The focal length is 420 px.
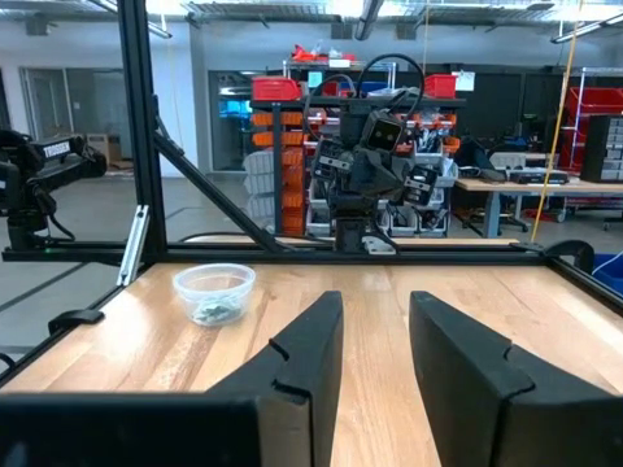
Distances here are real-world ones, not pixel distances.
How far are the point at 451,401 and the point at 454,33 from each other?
17.816ft

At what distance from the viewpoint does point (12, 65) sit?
5.011 meters

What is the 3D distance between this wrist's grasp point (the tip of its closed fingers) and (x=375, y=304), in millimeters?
505

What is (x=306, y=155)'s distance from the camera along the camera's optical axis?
2504 millimetres

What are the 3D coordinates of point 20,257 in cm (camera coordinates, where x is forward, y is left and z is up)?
(76.9, 51.7, -4.3)

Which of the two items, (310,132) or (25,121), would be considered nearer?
(310,132)

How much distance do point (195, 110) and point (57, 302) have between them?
127.67 inches

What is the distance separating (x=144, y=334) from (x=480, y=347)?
0.514m

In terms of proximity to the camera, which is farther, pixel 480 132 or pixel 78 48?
pixel 78 48

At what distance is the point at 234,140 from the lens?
5280 mm

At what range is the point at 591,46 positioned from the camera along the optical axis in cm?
458.6

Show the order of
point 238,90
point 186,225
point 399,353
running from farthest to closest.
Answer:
point 238,90 → point 186,225 → point 399,353

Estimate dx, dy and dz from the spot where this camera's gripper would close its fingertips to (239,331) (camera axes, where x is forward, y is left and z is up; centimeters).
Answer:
(41.6, 10.4, -10.2)

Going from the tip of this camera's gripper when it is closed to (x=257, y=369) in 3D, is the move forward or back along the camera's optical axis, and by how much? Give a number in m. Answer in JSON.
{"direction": "back", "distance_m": 0.043}

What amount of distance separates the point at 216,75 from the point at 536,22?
12.208 feet

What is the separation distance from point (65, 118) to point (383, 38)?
3920 millimetres

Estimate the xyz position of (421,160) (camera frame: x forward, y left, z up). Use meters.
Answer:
(2.119, -0.561, 0.373)

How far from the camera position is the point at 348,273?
2.362 feet

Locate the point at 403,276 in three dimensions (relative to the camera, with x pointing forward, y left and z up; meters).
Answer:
(0.704, -0.155, -0.073)

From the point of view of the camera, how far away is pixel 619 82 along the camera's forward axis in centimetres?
401.2

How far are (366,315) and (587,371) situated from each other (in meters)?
0.259

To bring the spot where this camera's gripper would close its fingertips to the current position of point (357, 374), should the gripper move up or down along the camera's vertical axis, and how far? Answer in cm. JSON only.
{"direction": "down", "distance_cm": 12.7}

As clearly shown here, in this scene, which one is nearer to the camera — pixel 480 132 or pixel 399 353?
pixel 399 353

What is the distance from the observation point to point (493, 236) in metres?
2.514

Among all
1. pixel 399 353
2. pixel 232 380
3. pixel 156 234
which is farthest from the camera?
pixel 156 234

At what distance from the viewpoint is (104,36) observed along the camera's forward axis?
4997mm

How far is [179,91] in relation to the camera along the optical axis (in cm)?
509.2
